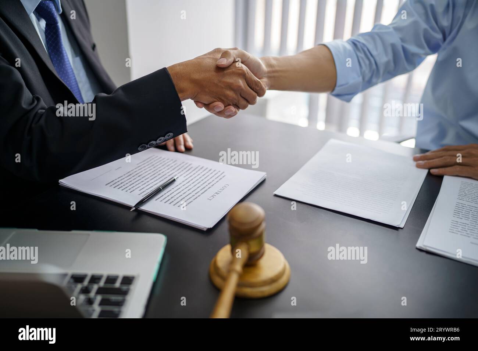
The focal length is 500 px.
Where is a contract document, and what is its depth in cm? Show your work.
Position in the image: (178, 198)
Edges: (61, 179), (253, 188)
Span in the image = sqrt((253 - 61)^2 + (188 - 179)^2) = 192 px
Physical span ≈ 31.4 cm
Distance = focal length * physical span / span in the image = 500 * 31.4 / 192 = 81.8 cm
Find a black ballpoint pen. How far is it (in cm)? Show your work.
Position in the image: (154, 193)
Edges: (129, 210), (177, 176)
Span in the image = sqrt((177 - 129)^2 + (210 - 176)^2) = 59 px
Physical span ≈ 9.1 cm
Distance = focal length * physical span / span in the image = 500 * 9.1 / 59 = 77.1 cm
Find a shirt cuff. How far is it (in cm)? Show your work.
Position in the image: (345, 70)
Edges: (339, 39), (350, 100)
Span in the image = sqrt((350 - 339)^2 + (100 - 39)^2) = 62 px
Physical span ≈ 13.7 cm
Distance = focal length * physical span / span in the image = 500 * 13.7 / 62 = 110.5 cm
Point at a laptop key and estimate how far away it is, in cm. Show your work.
Position in the image: (113, 290)
Edges: (96, 291), (129, 290)
Span in the image = sqrt((129 - 96)^2 + (291 - 290)^2) = 33 px
Physical span ≈ 3.8 cm
Distance = focal length * physical span / span in the image = 500 * 3.8 / 33 = 57.6 cm
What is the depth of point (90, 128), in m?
0.730
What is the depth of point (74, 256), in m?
0.628
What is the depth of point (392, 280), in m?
0.621
